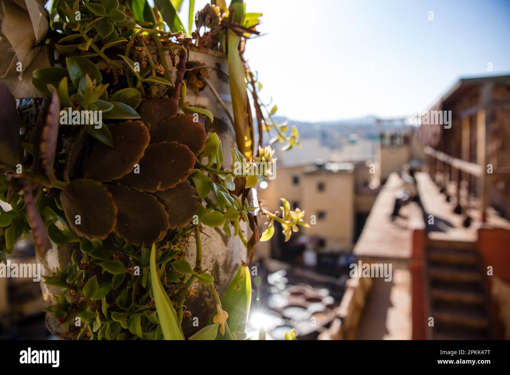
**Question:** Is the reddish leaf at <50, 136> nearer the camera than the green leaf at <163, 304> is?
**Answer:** yes

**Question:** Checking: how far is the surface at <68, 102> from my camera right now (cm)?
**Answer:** approximately 36.4 cm

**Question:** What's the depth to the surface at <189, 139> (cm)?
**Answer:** approximately 41.6 cm

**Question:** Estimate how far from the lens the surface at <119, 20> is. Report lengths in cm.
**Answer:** approximately 42.4 cm

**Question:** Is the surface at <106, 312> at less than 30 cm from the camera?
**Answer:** no

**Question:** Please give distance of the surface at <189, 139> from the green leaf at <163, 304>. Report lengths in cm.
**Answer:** approximately 15.8 cm

